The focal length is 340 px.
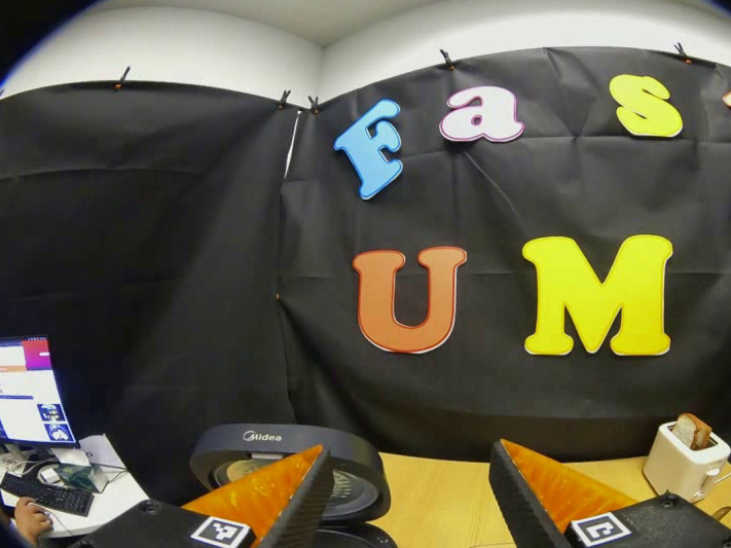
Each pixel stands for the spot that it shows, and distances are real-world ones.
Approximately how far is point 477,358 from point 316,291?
0.53m

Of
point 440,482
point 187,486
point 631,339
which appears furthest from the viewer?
point 187,486

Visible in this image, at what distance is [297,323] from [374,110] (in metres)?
0.82

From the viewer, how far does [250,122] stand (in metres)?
1.01

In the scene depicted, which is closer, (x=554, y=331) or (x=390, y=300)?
(x=554, y=331)

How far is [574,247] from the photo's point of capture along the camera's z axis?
0.55 metres

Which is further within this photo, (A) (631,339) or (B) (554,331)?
(B) (554,331)

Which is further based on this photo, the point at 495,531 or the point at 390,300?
the point at 390,300

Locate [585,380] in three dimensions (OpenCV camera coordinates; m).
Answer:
(0.435, 0.235, 0.506)

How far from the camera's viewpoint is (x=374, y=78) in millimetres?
1024

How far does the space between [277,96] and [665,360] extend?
151.9 cm

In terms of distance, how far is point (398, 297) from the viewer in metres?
0.84

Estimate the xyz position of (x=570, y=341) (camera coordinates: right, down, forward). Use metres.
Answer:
(0.405, 0.146, 0.541)

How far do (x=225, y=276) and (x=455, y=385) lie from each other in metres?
0.76

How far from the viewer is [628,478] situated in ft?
1.26

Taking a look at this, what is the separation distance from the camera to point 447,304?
742 millimetres

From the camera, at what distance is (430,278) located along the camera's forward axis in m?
0.79

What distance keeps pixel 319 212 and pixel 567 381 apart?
2.943 feet

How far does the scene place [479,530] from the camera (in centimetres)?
37.3

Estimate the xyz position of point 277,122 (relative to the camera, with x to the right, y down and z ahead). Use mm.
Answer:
(-355, -657, 1093)

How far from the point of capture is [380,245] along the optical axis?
2.950ft

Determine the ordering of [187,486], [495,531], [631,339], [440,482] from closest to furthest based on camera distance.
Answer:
[495,531] < [631,339] < [440,482] < [187,486]

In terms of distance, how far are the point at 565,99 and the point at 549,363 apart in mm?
708
